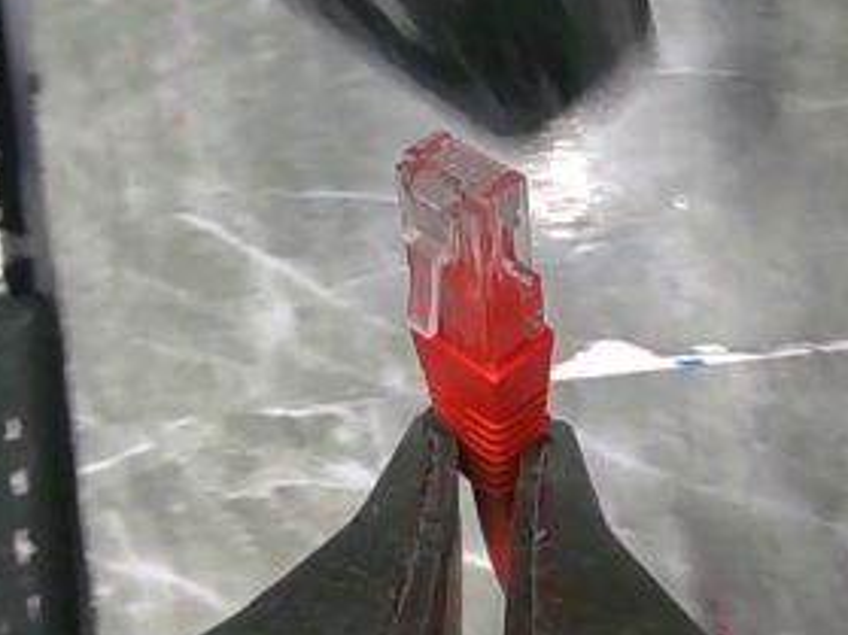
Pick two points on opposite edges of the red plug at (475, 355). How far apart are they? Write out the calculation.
Real span ≈ 1.4 cm
Edges: (423, 365), (552, 342)
Span in pixels = √((552 - 423)² + (365 - 342)²) = 131 px
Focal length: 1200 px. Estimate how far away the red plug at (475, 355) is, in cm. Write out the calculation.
Distance = focal length × real span / span in pixels = 1200 × 1.4 / 131 = 12.8 cm
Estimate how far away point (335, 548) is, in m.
0.100
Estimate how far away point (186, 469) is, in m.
0.241
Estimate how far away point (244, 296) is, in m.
0.237
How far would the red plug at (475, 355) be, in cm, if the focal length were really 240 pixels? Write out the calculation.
Distance = focal length × real span / span in pixels = 240 × 1.4 / 131 = 2.6 cm
